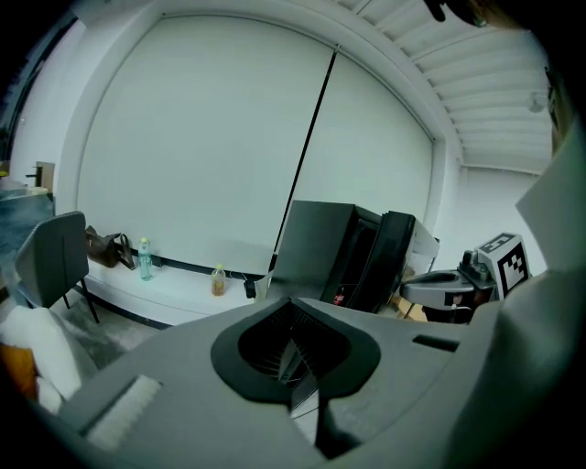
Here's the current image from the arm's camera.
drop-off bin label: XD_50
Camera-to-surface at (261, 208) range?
Approximately 82.7 cm.
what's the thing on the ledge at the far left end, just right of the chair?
a dark brown bag
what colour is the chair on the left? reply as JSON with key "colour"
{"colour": "grey"}
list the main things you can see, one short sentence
There's a chair, a bag, two bottles, a large dark box-like object, a black-and-white marker cube and big pale window blinds.
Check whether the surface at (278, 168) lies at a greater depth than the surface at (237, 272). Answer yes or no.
No.
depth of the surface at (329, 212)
Approximately 28.1 cm.
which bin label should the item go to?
XD_50
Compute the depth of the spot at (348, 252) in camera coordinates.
Approximately 23.7 cm.
